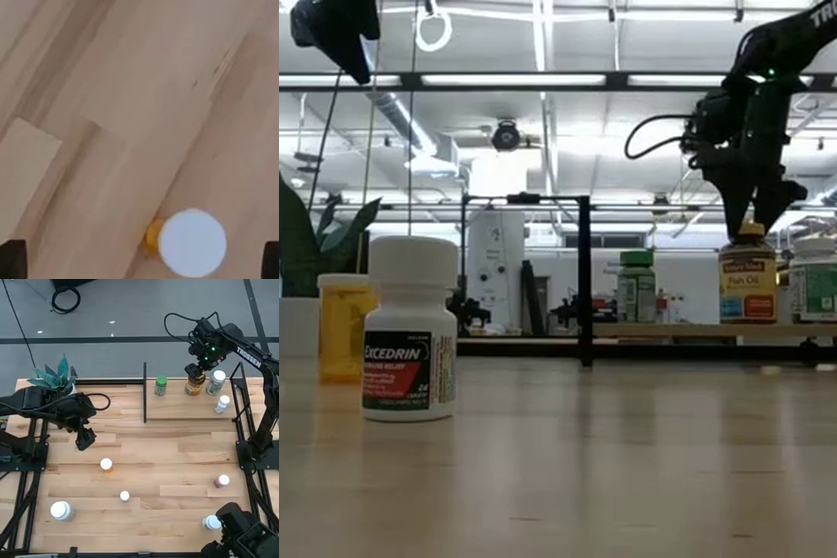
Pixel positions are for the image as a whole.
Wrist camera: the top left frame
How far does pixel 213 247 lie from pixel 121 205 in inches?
3.56

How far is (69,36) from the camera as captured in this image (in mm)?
376

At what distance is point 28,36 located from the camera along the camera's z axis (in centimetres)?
37.0

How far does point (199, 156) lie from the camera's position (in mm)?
380

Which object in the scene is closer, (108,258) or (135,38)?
(108,258)

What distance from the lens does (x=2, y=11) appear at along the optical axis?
14.55 inches

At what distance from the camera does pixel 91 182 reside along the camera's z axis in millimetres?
359

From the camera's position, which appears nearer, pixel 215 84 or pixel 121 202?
pixel 121 202

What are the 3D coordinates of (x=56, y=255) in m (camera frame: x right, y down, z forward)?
(-0.065, 0.091, 0.344)

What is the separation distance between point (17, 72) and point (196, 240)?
19.2 centimetres

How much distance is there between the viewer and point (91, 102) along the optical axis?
0.370 m

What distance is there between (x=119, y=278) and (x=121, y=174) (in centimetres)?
8.2

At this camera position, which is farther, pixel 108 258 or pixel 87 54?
pixel 87 54

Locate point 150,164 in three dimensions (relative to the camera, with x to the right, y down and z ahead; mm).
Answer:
(8, 21, 371)

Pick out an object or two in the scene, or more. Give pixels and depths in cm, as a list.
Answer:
- white-capped orange bottle [188, 243]: 29.6 cm

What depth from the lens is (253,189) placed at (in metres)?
0.384

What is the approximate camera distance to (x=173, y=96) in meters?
0.384

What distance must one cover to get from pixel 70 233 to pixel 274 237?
6.66 inches
